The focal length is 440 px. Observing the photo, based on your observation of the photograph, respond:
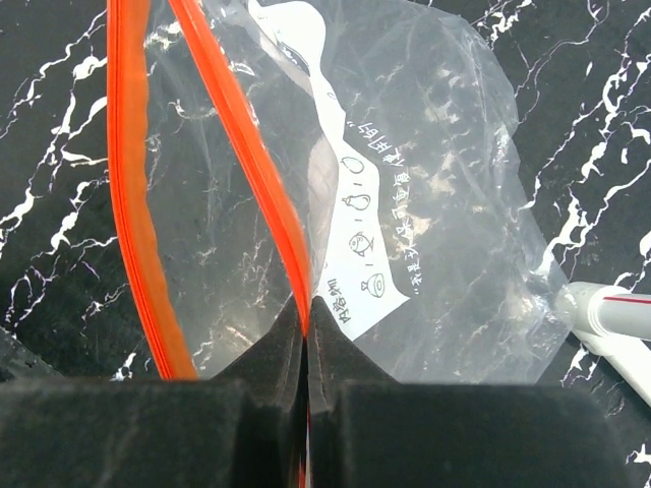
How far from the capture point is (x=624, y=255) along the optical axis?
0.329 metres

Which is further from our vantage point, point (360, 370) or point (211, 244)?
point (211, 244)

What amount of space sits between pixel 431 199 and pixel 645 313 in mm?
142

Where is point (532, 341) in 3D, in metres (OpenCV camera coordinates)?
(0.149, 0.070, 0.322)

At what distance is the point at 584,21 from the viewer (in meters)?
0.330

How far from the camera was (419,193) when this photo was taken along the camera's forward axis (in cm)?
31.9

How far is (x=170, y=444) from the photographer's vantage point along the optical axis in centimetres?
3.1

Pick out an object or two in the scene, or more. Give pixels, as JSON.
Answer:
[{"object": "red zipper", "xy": [260, 173]}, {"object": "clear zip-top bag", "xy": [409, 153]}]

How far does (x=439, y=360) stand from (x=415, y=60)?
218mm

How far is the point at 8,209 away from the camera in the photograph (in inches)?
12.06

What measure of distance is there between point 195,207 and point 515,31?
26.7 centimetres

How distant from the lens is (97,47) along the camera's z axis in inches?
12.25

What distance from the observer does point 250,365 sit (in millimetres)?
86

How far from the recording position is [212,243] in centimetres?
31.7

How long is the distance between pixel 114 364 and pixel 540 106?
36.1cm

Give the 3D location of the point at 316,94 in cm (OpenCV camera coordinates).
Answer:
(-0.7, -10.9, 32.1)

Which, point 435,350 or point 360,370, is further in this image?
point 435,350

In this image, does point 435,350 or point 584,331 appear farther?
point 435,350
